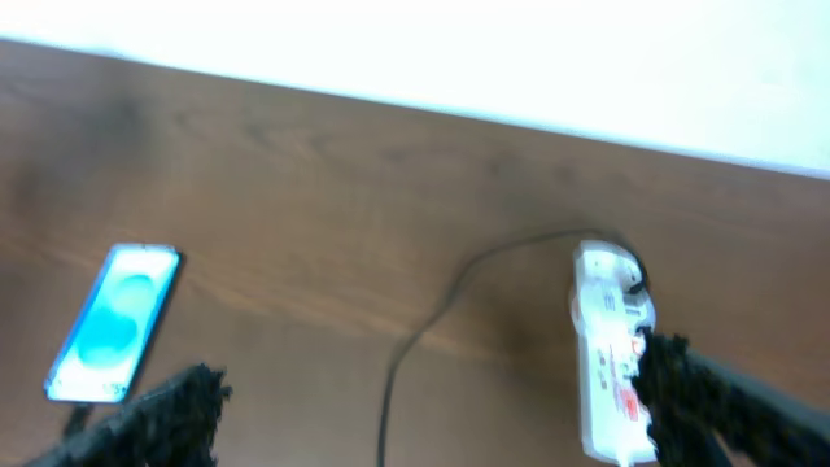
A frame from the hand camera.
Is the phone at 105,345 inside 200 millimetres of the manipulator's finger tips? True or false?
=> False.
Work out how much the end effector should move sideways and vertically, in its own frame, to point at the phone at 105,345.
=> Left: 293 millimetres, then down: 193 millimetres.
